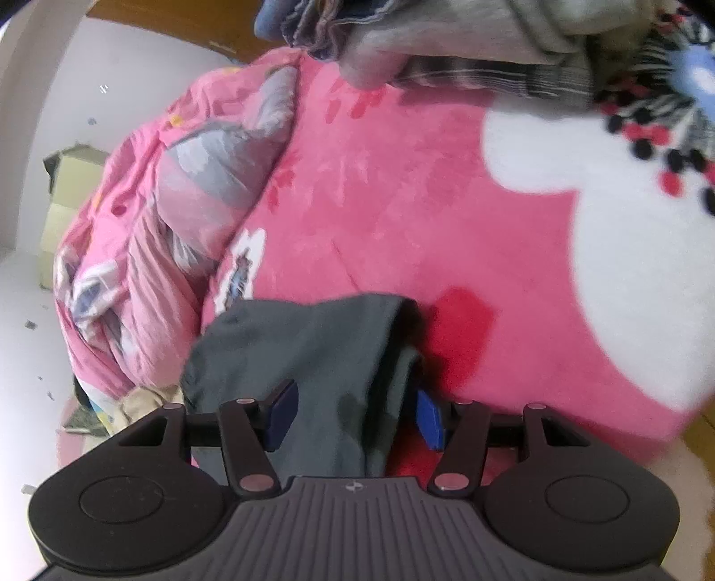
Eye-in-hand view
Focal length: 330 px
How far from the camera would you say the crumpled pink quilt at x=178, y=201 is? approx. 60.8cm
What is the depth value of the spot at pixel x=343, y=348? approx. 17.8cm
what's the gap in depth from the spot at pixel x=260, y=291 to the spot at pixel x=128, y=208 approx. 39.0cm
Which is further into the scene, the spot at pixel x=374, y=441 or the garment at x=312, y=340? the garment at x=312, y=340
